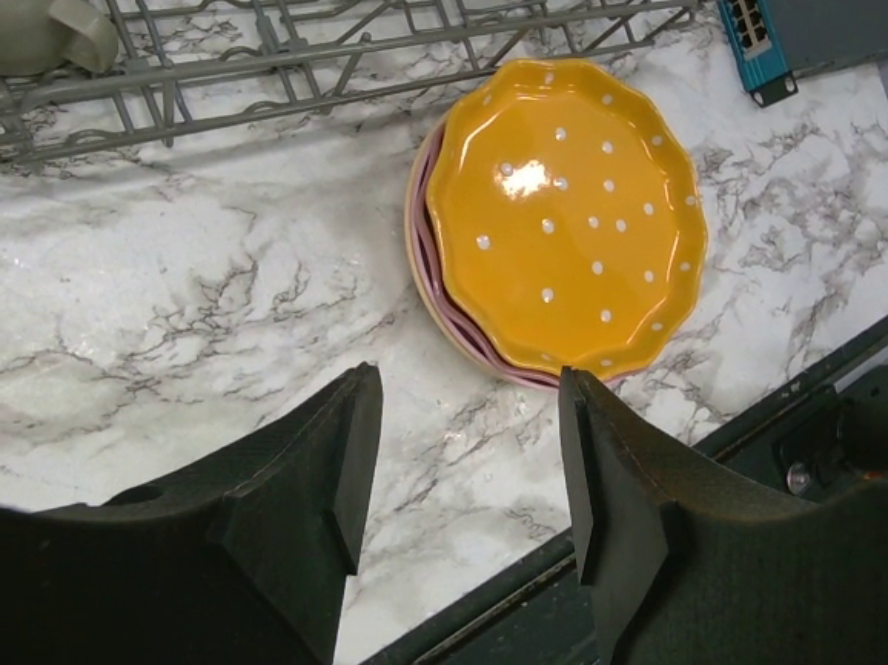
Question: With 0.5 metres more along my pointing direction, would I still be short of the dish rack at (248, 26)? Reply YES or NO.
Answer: NO

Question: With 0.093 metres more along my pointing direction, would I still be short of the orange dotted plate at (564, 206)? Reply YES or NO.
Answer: YES

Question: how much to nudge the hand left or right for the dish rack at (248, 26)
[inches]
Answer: Left 5.3 inches

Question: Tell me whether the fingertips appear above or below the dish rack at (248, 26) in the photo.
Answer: Below

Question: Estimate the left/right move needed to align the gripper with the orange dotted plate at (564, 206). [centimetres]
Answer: Right 4.8 centimetres

